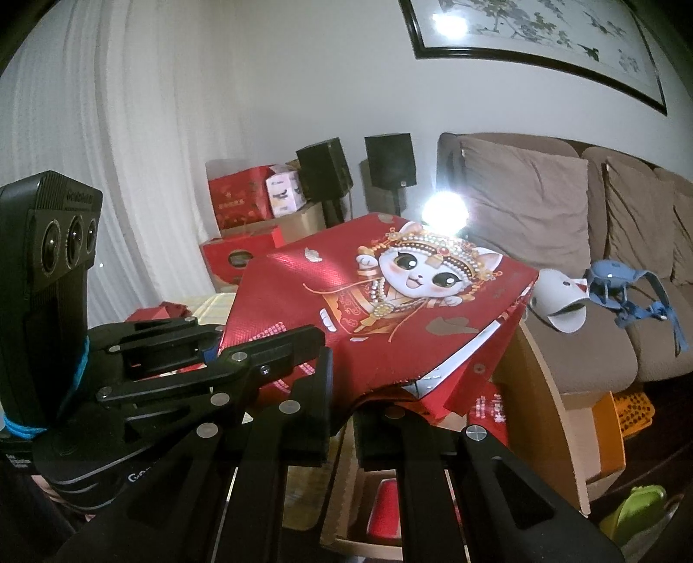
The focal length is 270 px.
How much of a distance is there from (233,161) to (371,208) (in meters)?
0.719

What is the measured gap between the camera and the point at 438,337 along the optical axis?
0.104m

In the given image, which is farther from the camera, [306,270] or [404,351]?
[306,270]

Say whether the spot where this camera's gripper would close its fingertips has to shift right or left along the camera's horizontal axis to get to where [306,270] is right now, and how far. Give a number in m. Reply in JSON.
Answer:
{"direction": "left", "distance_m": 0.022}

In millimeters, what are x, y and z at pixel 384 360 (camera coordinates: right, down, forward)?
(18, 29, 103)

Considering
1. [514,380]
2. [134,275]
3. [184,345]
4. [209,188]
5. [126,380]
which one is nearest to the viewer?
[126,380]

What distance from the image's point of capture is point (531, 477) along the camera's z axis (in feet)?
0.135

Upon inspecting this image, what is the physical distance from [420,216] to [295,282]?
3.768 feet

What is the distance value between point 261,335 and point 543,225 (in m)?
0.956

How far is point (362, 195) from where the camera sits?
1.224m

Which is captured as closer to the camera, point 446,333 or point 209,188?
point 446,333

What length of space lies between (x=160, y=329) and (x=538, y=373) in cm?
37.9

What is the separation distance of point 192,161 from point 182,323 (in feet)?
3.279

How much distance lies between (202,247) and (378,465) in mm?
1060

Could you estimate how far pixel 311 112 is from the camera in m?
1.065

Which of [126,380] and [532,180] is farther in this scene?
[532,180]

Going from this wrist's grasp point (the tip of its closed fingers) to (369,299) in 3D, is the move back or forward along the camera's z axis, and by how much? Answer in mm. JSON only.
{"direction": "forward", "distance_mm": 35}

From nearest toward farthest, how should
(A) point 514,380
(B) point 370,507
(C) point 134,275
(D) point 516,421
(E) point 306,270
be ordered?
1. (E) point 306,270
2. (B) point 370,507
3. (D) point 516,421
4. (A) point 514,380
5. (C) point 134,275

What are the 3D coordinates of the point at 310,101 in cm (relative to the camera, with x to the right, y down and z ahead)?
(-13.7, -87.8, 103.7)

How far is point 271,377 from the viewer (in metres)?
0.116

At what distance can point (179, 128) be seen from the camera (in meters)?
0.732

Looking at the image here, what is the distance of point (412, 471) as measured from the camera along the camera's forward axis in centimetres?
5.2

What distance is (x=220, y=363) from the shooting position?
0.099 m

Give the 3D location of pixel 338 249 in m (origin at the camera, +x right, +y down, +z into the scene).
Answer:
(-0.001, -0.027, 0.185)

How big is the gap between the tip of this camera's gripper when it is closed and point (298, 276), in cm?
6.1

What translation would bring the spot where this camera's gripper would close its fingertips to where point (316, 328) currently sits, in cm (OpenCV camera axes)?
(-1.3, -1.5, 0.7)

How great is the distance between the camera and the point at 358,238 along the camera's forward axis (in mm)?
197
